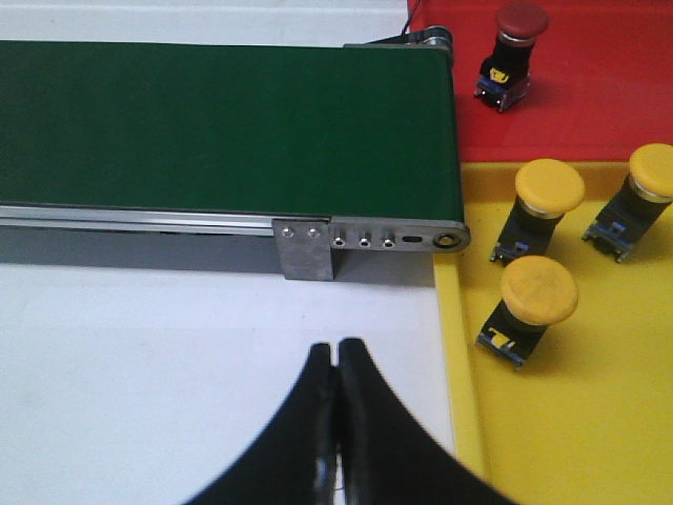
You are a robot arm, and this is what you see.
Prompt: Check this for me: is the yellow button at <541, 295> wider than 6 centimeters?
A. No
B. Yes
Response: A.

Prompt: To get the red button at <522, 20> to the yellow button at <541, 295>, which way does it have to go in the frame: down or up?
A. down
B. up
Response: A.

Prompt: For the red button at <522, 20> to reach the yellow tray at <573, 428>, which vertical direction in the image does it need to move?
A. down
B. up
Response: A.

